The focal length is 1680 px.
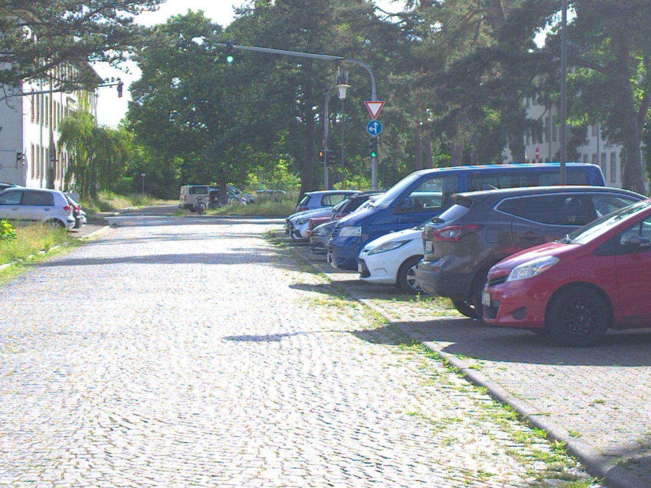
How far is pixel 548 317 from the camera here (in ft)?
53.5

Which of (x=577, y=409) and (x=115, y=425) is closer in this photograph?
(x=115, y=425)

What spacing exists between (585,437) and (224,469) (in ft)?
9.05

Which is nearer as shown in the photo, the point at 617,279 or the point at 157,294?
the point at 617,279

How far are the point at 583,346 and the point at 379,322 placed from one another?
418cm

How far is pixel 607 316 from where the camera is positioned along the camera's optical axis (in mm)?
16419

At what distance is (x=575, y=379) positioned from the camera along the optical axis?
13.9 metres

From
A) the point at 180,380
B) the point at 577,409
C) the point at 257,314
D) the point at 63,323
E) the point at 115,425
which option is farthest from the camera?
the point at 257,314

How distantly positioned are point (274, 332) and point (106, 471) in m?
8.54

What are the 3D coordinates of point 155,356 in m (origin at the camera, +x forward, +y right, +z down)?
(14.91, -1.52, 0.99)

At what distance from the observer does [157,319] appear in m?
18.4

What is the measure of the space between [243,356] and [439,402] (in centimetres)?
305

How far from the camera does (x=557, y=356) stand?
51.4 feet

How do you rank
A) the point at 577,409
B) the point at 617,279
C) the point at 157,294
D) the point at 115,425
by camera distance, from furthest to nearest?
the point at 157,294 > the point at 617,279 > the point at 577,409 > the point at 115,425

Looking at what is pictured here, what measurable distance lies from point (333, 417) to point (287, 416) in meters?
0.32

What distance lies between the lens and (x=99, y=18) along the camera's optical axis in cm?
7079

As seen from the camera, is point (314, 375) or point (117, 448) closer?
point (117, 448)

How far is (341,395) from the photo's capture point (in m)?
12.3

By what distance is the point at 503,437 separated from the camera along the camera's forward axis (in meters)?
10.7

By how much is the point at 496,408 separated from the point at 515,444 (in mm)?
1516

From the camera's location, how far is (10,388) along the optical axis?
1239cm

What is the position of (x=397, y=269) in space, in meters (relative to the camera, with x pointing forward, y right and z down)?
(25.41, 1.10, 0.39)

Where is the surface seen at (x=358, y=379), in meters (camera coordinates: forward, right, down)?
(13.33, 0.26, 1.07)
